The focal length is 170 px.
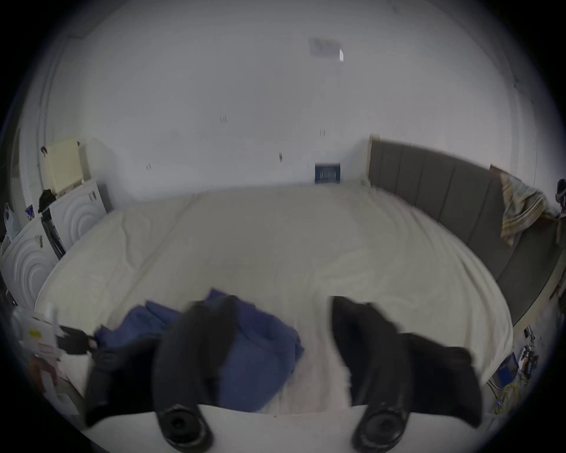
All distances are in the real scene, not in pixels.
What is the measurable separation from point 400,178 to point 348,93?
0.65 metres

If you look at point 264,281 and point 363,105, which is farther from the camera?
point 363,105

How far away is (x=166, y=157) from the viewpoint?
36.58 inches

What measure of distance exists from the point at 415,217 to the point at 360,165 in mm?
667

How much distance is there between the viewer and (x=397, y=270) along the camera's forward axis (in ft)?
1.13

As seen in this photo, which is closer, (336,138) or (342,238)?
(342,238)

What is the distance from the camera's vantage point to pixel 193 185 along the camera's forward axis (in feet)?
3.45

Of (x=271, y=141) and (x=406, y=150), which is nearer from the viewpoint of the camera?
(x=406, y=150)

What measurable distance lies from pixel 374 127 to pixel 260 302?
122.7cm

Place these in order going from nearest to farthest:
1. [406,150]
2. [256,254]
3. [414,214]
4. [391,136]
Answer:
[256,254] → [414,214] → [406,150] → [391,136]

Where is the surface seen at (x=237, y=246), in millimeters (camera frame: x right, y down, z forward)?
(-135, 57, 479)

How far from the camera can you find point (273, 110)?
0.86 meters

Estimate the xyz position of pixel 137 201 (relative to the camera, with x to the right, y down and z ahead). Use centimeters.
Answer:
(-110.6, -19.2, 94.9)

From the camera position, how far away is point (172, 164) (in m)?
0.96

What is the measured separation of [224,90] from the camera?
29.92 inches

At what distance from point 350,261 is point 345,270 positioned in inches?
1.40

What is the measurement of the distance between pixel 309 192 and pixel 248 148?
498 millimetres

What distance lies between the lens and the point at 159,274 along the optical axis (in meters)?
0.37

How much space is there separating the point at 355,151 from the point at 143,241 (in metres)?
1.28

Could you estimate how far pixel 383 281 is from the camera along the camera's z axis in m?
0.33

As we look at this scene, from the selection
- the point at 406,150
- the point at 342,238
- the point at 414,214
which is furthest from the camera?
the point at 406,150

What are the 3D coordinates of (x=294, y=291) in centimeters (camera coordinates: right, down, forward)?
(2.4, 13.7, 33.8)

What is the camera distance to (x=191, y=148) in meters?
0.92
